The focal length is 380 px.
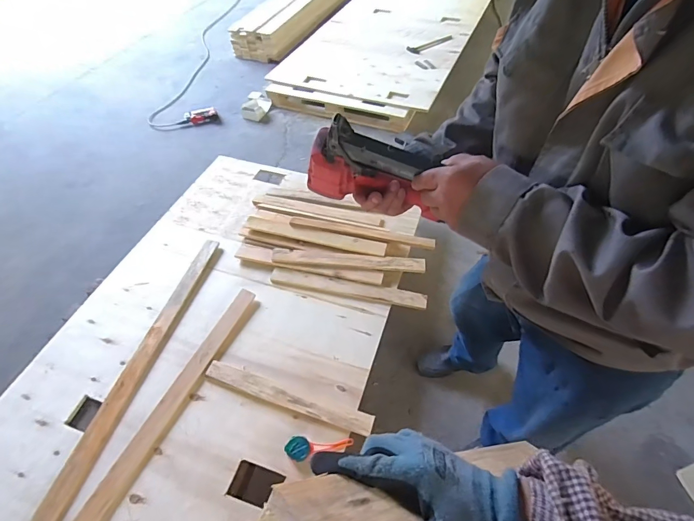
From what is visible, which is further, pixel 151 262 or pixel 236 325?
pixel 151 262

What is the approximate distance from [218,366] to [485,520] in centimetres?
109.1

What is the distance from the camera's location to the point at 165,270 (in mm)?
1484

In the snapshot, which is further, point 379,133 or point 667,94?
point 379,133

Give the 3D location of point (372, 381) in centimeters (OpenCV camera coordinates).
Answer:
(9.0, 42.3, 133.8)

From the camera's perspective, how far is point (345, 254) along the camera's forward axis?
4.905 ft

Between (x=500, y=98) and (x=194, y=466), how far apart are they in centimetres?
113.9

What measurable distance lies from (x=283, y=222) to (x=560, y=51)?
1263mm

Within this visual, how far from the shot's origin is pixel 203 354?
1.252 m

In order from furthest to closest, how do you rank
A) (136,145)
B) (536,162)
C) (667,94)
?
(136,145) > (536,162) > (667,94)

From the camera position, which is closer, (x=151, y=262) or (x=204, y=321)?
(x=204, y=321)

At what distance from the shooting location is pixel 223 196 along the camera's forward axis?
176.0 centimetres

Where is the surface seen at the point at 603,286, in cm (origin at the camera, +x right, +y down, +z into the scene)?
(24.1, 2.4, 36.0)

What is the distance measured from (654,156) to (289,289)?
122.5cm

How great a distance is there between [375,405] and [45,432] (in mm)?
988

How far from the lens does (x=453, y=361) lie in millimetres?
1327

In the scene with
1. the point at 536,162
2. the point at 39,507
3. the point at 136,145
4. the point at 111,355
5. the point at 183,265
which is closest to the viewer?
the point at 536,162

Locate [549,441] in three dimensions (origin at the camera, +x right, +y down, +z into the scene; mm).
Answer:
(400, 359, 759)

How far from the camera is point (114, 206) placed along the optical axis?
196.9cm

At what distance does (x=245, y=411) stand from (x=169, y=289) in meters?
0.572

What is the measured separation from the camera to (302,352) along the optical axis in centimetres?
128.0

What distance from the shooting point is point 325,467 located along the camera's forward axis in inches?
11.52

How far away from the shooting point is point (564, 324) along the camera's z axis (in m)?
0.558
